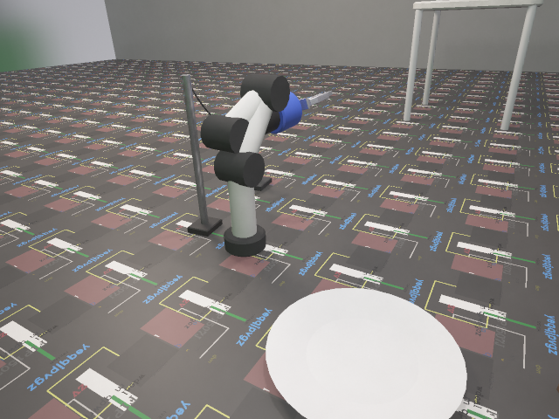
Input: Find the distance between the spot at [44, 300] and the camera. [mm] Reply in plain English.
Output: About 649mm from the camera.
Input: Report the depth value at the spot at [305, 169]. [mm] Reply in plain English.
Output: About 1178mm.
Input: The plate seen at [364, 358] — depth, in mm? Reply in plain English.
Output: Looks like 516mm.
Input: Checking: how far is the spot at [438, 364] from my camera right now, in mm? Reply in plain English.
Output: Maybe 494mm.
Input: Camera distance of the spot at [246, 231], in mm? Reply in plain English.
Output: Around 744mm.
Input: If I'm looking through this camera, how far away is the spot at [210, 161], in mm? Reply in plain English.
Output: Close to 1269mm.
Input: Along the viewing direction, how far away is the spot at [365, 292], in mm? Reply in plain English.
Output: It's roughly 617mm from the lens.
